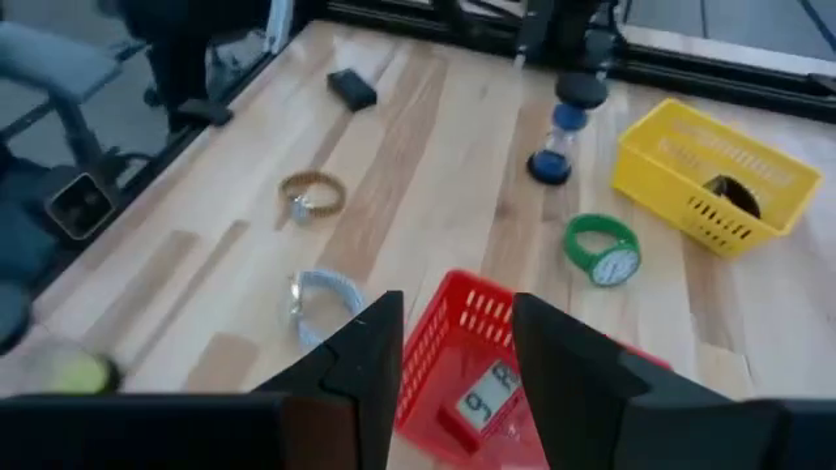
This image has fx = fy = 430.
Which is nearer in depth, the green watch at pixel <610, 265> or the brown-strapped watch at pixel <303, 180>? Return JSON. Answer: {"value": "green watch"}
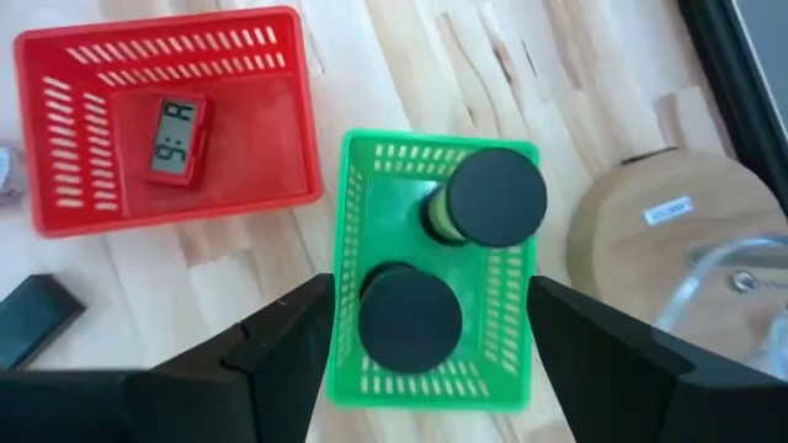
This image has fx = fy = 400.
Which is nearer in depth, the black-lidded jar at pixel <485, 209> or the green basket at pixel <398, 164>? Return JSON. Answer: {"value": "black-lidded jar"}
